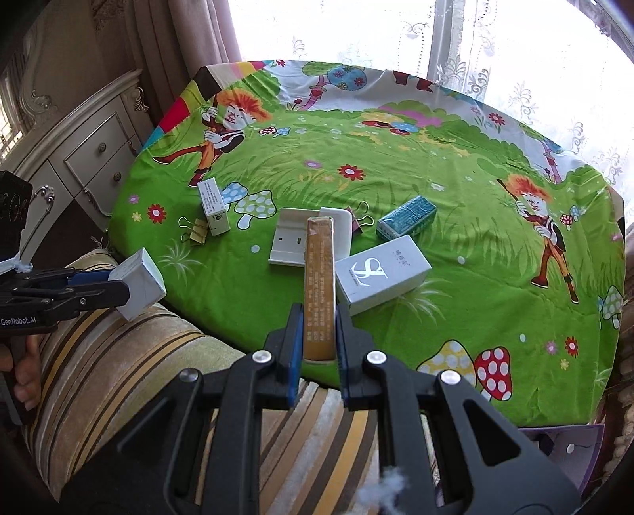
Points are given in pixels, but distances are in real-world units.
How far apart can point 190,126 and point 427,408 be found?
0.50m

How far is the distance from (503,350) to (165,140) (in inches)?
22.56

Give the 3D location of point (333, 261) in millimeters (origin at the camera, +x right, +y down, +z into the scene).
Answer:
(6, 8, 127)

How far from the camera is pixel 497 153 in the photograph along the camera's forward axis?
38.4 centimetres

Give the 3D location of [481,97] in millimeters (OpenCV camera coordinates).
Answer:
(410, -380, 436)

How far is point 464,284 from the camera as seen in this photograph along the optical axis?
0.751ft

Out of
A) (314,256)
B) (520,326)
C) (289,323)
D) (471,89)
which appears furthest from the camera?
(471,89)

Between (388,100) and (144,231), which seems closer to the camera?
(144,231)

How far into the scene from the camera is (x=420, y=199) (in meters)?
0.26

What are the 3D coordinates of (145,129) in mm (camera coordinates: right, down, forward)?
(-553, -367, 555)

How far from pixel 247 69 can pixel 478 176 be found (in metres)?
0.54

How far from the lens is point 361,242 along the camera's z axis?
0.866ft

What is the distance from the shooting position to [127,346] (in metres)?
0.14

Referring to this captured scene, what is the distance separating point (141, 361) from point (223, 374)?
0.417 ft

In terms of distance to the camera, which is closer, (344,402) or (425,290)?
(344,402)

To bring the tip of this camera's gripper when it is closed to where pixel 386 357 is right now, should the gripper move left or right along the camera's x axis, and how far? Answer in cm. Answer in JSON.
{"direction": "right", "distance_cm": 2.2}

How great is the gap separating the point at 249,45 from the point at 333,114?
438mm

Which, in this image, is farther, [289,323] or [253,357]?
[289,323]

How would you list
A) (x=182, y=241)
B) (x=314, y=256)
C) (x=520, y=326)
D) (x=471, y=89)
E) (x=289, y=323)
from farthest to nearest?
(x=471, y=89)
(x=182, y=241)
(x=520, y=326)
(x=314, y=256)
(x=289, y=323)

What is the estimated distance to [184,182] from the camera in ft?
1.12

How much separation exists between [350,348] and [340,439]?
93 millimetres

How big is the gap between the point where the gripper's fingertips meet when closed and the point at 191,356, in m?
0.12

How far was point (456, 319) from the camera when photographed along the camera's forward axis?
0.21 meters

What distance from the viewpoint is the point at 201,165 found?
365mm

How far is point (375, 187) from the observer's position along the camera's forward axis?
1.034 feet

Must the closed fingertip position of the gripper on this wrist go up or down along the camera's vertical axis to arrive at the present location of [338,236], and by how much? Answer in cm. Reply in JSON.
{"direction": "up", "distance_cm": 4.6}

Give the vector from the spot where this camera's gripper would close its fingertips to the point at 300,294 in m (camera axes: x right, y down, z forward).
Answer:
(-0.021, 0.011, 0.103)
